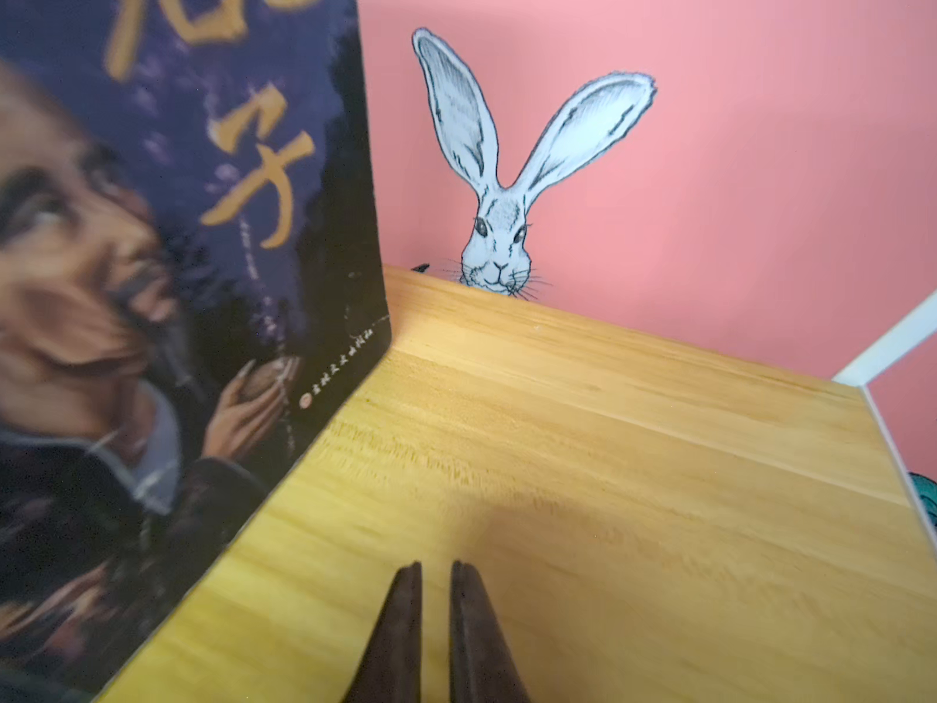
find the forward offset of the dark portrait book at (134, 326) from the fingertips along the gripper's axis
about 1.9 cm
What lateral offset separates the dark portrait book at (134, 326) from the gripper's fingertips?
left by 6.3 cm
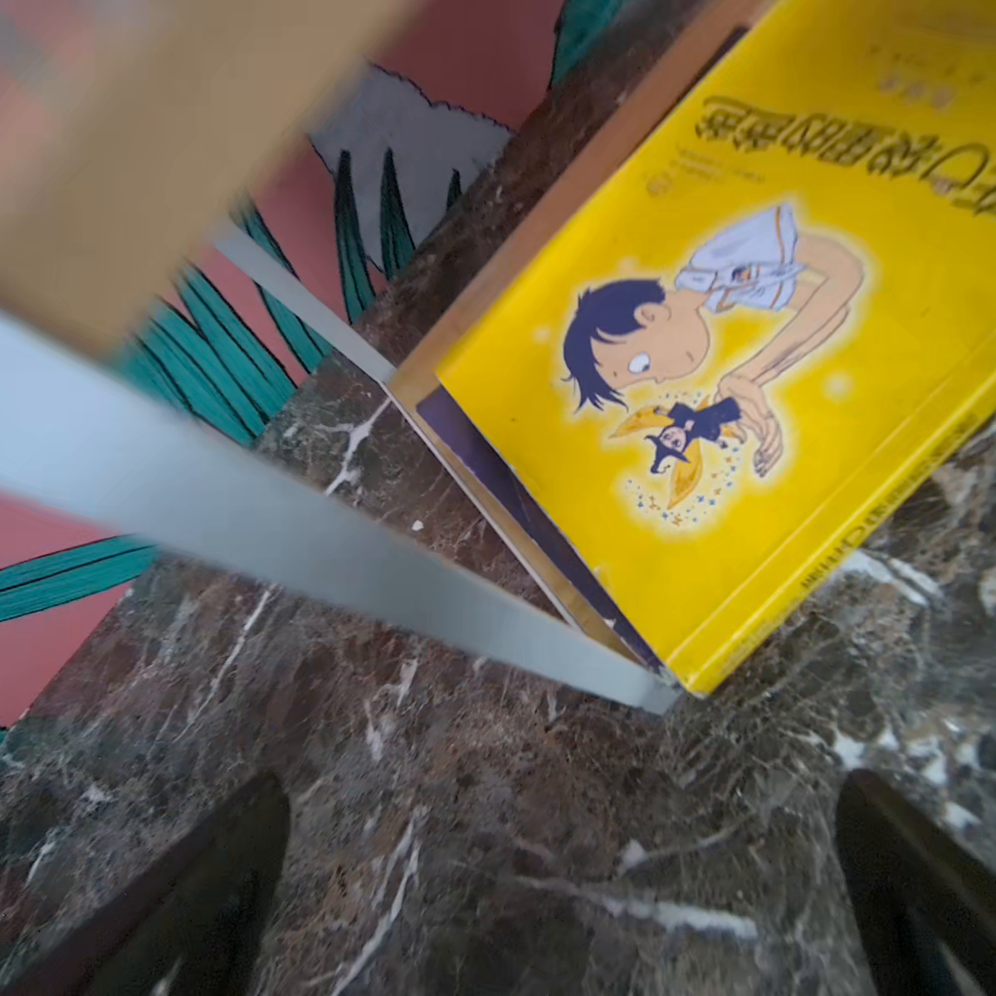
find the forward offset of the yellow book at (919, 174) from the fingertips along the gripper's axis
about 12.3 cm
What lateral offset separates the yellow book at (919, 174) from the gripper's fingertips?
right by 11.0 cm
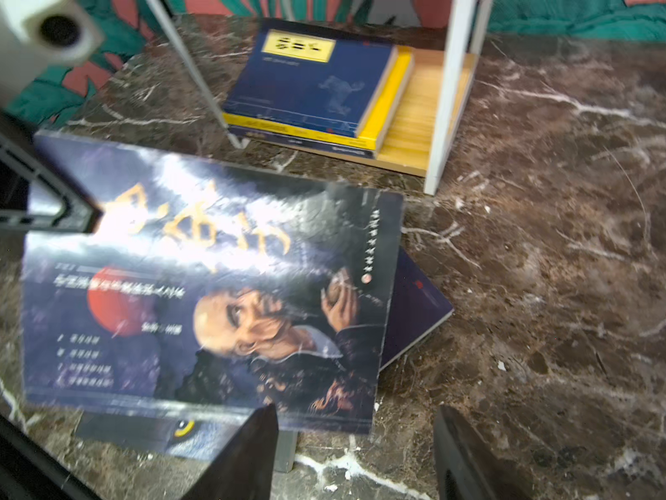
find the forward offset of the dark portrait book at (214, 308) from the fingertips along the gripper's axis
about 8.9 cm
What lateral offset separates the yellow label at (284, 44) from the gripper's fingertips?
left by 8.0 cm
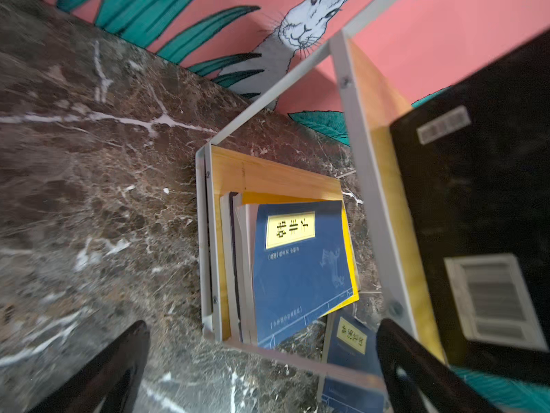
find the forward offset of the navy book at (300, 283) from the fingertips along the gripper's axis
about 13.0 cm
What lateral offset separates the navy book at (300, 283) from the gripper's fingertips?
right by 4.7 cm
